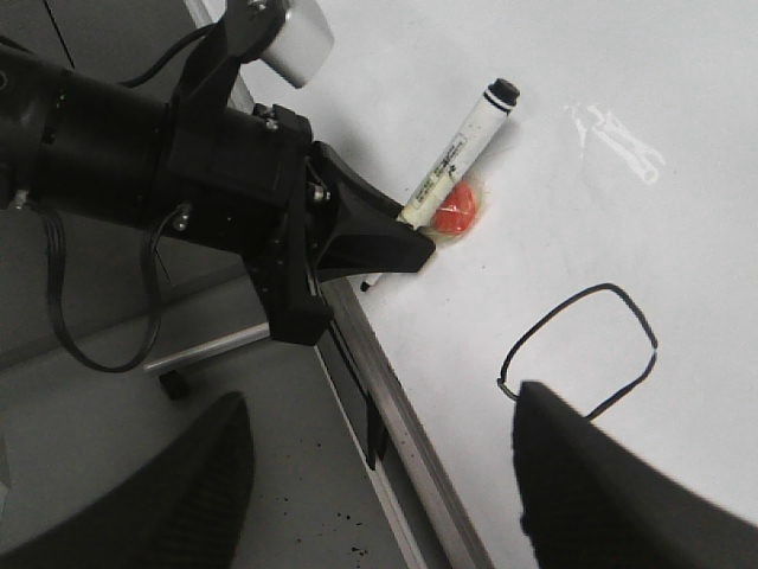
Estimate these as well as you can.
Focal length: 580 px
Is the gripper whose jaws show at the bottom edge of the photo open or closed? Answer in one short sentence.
It is open.
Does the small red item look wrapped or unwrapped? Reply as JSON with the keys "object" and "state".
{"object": "small red item", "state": "wrapped"}
How much does the wrist need to advance for the fingertips to be even with the red blob seen at (x=454, y=210) in mm? Digits only.
184
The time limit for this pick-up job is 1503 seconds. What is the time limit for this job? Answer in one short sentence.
The time limit is 1503 seconds.
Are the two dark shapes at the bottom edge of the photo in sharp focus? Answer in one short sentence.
No, they are blurry.
